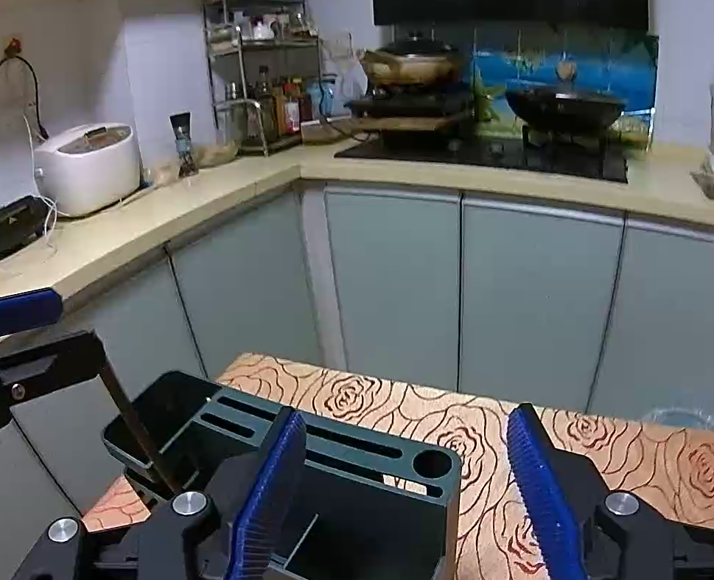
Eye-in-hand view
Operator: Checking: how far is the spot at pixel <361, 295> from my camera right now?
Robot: 1.251 m
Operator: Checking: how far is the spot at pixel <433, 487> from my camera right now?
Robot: 0.194 m
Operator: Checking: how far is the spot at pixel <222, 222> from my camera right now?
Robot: 0.966 m
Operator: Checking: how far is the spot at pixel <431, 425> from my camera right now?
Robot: 0.444 m
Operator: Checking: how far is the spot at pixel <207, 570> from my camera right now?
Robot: 0.065 m
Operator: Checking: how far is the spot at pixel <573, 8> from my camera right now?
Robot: 0.982 m
